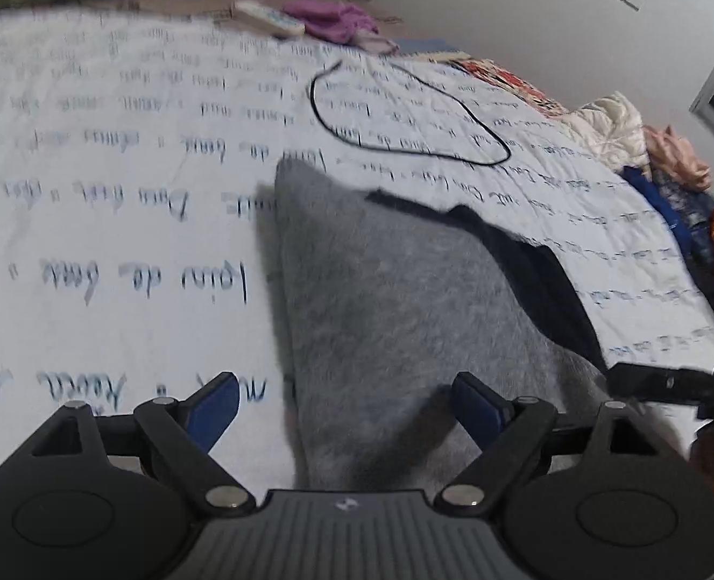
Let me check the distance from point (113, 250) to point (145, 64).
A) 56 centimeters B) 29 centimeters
B) 29 centimeters
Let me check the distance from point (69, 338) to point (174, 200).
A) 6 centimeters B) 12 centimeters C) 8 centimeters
B) 12 centimeters
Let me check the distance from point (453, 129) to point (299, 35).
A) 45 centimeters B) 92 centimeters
A) 45 centimeters
